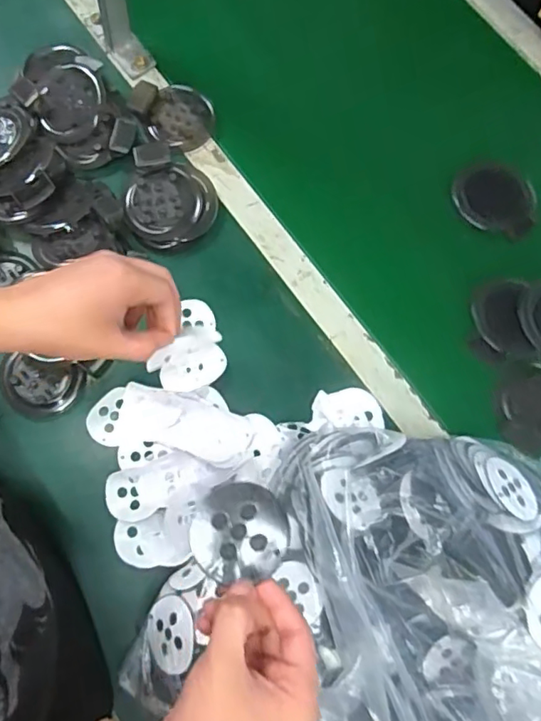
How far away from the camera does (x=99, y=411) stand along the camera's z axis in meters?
0.562

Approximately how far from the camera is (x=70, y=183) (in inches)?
23.17

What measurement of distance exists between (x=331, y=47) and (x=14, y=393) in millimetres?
762

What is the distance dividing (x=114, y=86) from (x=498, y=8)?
0.510 metres

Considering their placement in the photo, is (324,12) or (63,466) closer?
(63,466)

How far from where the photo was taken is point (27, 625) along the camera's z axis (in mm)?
326

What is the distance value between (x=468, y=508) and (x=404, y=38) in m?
0.744

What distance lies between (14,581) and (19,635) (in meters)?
0.032

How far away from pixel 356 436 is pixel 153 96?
462mm

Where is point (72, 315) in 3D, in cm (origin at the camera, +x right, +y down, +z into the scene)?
(-13.2, -3.0, 33.5)

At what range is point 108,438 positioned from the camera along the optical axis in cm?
56.6

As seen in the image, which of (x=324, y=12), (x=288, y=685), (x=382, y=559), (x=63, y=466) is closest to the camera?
(x=288, y=685)

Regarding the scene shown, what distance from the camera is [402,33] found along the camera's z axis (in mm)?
885

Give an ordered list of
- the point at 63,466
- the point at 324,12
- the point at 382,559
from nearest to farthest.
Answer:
1. the point at 382,559
2. the point at 63,466
3. the point at 324,12

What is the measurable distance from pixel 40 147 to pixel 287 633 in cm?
54.8

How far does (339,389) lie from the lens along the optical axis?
612mm

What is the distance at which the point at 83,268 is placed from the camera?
345 mm

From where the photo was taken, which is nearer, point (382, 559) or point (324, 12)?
point (382, 559)

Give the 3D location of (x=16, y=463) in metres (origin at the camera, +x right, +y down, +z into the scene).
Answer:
(-0.277, 0.108, 0.553)

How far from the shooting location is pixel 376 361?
0.626 m

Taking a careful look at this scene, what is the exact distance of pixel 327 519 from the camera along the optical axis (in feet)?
1.632

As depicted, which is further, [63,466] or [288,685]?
[63,466]

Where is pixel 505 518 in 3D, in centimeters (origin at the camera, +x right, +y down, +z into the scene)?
(20.9, 14.4, 56.7)
